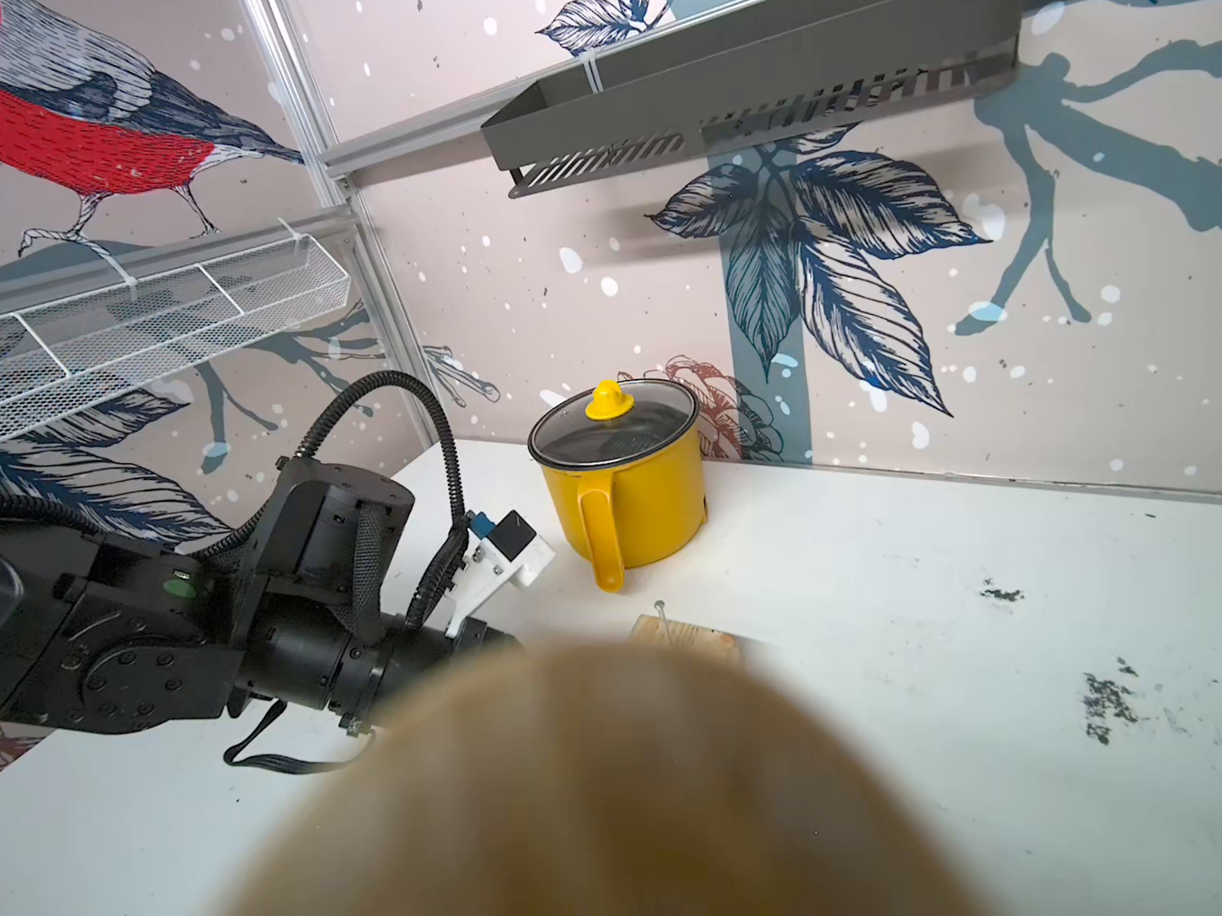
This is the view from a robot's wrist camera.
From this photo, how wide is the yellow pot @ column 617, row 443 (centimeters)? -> Approx. 14.6 cm
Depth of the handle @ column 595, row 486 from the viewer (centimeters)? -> Approx. 45.6 cm
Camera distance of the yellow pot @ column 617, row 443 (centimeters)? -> Approx. 49.0 cm
